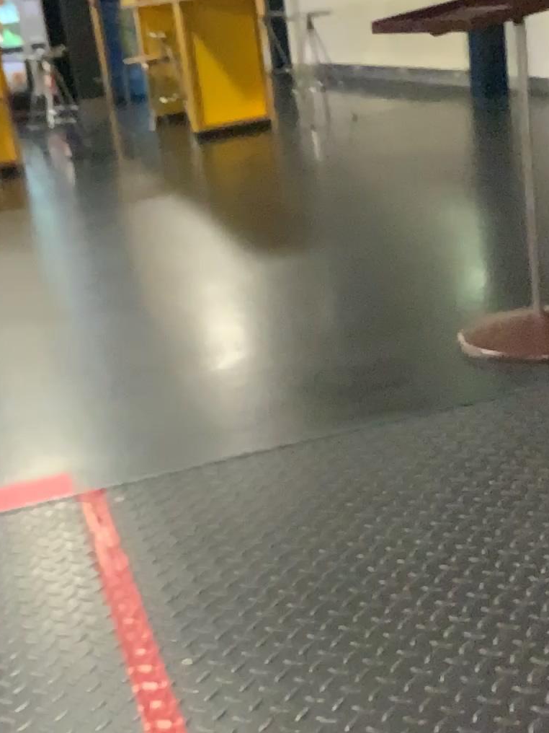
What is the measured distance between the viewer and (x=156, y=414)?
2359 mm

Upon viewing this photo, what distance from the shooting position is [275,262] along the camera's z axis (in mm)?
3470

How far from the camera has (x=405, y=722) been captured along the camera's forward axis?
1.30 m

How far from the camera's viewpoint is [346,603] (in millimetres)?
1563

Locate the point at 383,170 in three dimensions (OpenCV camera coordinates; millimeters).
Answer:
(442, -795, 4736)

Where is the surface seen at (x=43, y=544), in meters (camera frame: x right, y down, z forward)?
(-0.37, 0.29, 1.85)

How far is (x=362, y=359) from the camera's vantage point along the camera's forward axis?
2.52m

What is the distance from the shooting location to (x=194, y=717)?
1.36 meters

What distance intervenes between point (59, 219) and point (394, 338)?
2376mm

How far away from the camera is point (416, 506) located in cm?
182

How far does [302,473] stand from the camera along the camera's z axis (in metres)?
1.98

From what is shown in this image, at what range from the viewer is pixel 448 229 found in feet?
11.7

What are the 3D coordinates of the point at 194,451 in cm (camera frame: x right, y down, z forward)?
(-15, 16, 214)
